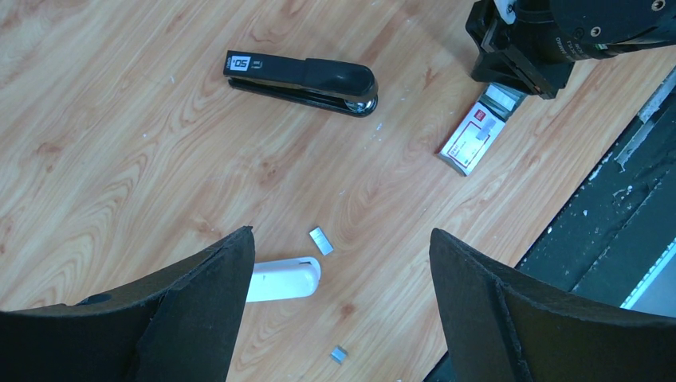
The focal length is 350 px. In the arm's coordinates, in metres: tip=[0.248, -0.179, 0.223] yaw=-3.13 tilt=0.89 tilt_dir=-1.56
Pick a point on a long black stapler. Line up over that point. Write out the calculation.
Long black stapler: at (332, 85)
Where the gripper would land: (340, 210)
Error right in the picture ≈ -0.009 m
Error up in the picture ≈ 0.111 m
Picture right, in the arm's axes = (cos(yaw), sin(yaw)) = (cos(-3.13), sin(-3.13)) = (-1.000, -0.012)
Picture up, in the arm's axes = (-sin(yaw), cos(yaw)) = (0.012, -1.000)
Move = error right × picture right + error up × picture up = -0.009 × (-1.000, -0.012) + 0.111 × (0.012, -1.000) = (0.010, -0.111) m
New position = tip + move = (0.248, -0.179) + (0.010, -0.111) = (0.258, -0.290) m
Length of the move = √(0.010² + (-0.111)²) = 0.111 m
Already lined up (within 0.02 m)? 0.111 ≥ 0.02, so no
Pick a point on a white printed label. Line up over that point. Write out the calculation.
White printed label: at (237, 60)
Where the gripper would land: (340, 210)
Error right in the picture ≈ -0.097 m
Error up in the picture ≈ 0.141 m
Picture right, in the arm's axes = (cos(yaw), sin(yaw)) = (cos(-3.13), sin(-3.13)) = (-1.000, -0.012)
Picture up, in the arm's axes = (-sin(yaw), cos(yaw)) = (0.012, -1.000)
Move = error right × picture right + error up × picture up = -0.097 × (-1.000, -0.012) + 0.141 × (0.012, -1.000) = (0.099, -0.140) m
New position = tip + move = (0.248, -0.179) + (0.099, -0.140) = (0.347, -0.319) m
Length of the move = √(0.099² + (-0.140)²) = 0.171 m
Already lined up (within 0.02 m)? 0.171 ≥ 0.02, so no
